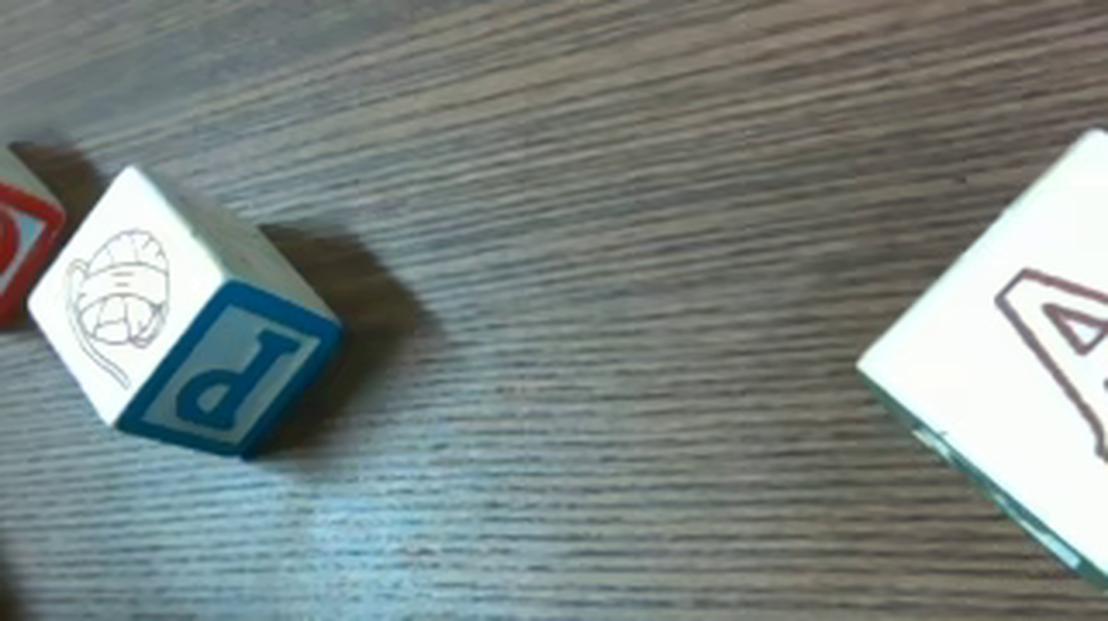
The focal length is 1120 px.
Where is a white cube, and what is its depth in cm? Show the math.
Pixel: (188, 326)
Endpoints: (69, 243), (292, 405)
Size in pixels = √((292 − 69)² + (405 − 243)²) = 276 px
Actual size ≈ 4.2 cm
Distance from the camera = focal length × actual size / size in pixels = 1120 × 4.2 / 276 = 17.0 cm
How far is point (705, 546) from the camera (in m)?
0.144
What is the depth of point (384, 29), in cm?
18.6
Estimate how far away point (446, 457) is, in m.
0.166
